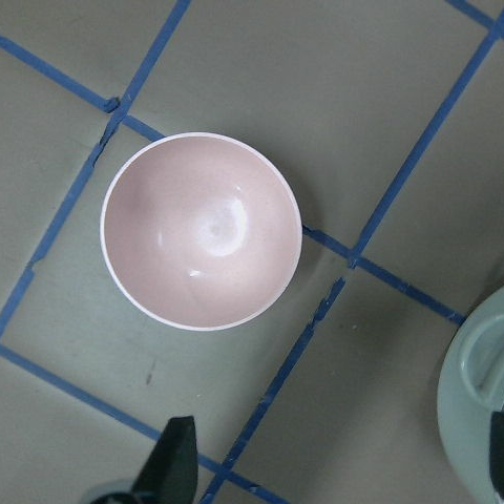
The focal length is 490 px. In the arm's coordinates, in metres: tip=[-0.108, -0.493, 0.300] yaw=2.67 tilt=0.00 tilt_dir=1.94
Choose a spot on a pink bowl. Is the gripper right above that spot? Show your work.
Pink bowl: pixel (202, 223)
Spot straight below the gripper: (314, 280)
Offset right in the picture ~ -0.103 m
Offset up in the picture ~ 0.055 m
Picture right, in the arm's axes = (cos(yaw), sin(yaw)) = (cos(2.67), sin(2.67)) = (-0.891, 0.454)
Picture up, in the arm's axes = (-sin(yaw), cos(yaw)) = (-0.454, -0.891)
Move = offset right * picture right + offset up * picture up = -0.103 * (-0.891, 0.454) + 0.055 * (-0.454, -0.891) = (0.067, -0.096) m
Goal = tip + move = (-0.108, -0.493) + (0.067, -0.096) = (-0.041, -0.589) m
Length of the move = sqrt(0.067**2 + (-0.096)**2) = 0.117 m
Lined up (within 0.02 m)? 0.117 >= 0.02, so no
